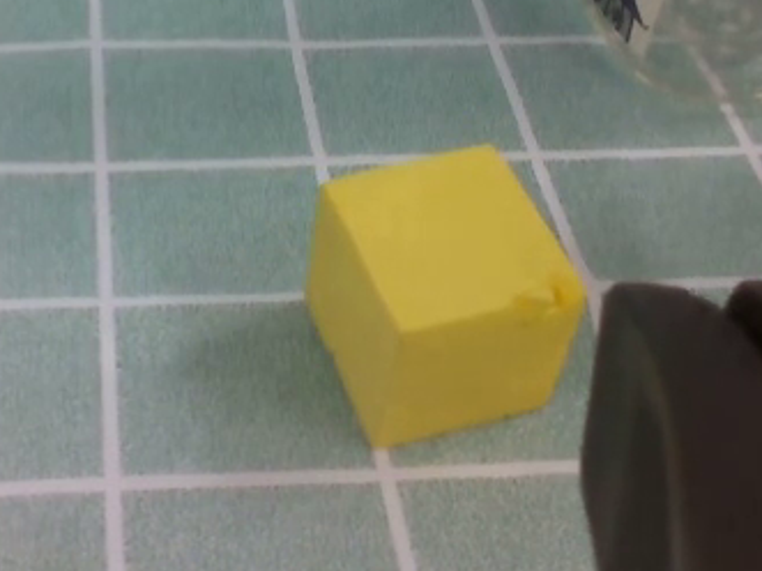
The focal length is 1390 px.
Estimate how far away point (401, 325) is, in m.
0.223
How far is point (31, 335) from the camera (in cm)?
26.3
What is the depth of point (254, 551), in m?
0.232
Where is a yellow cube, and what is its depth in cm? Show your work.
Location: (440, 293)
Edges: (412, 163), (479, 424)
Span in pixels = √((479 − 412)² + (424 − 163)²) = 269 px
Actual span ≈ 4.8 cm
Depth = focal length × actual span / span in pixels = 1390 × 4.8 / 269 = 24.8 cm
